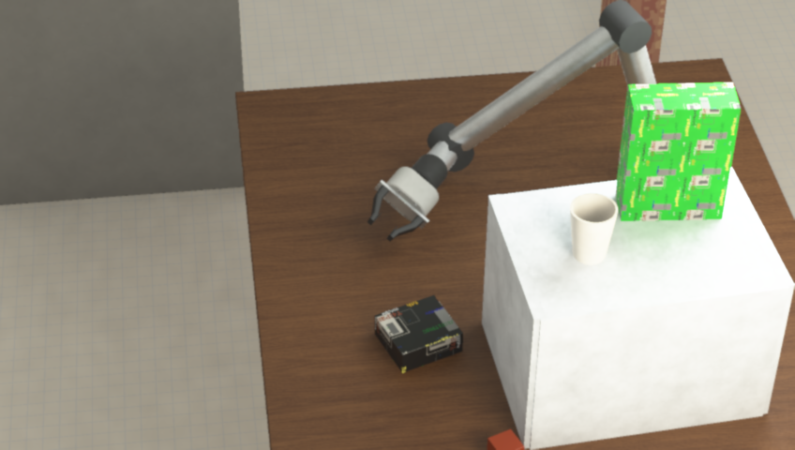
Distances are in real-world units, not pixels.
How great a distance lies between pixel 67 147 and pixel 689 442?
184.3 cm

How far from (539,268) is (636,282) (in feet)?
0.45

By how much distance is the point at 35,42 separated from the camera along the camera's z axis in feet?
12.49

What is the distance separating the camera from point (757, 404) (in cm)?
268.3

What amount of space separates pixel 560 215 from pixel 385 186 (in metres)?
0.39

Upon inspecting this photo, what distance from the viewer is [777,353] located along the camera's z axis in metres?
2.62

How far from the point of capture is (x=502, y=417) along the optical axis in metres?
2.70

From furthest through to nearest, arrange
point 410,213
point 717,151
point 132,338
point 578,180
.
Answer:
1. point 132,338
2. point 578,180
3. point 410,213
4. point 717,151

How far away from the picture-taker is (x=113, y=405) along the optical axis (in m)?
3.62

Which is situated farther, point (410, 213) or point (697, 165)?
point (410, 213)

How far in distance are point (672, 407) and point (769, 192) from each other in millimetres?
601

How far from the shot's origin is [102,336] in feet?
12.37

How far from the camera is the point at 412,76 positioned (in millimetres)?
4470

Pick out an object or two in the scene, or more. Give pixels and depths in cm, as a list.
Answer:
- box [676, 151]: 255.0 cm

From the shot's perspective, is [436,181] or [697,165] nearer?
[697,165]

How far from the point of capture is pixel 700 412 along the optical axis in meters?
2.67

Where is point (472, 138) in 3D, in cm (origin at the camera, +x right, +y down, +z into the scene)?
(12.7, -14.6, 302.1)

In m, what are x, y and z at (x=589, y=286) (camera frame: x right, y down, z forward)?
(0.270, 0.086, 2.528)
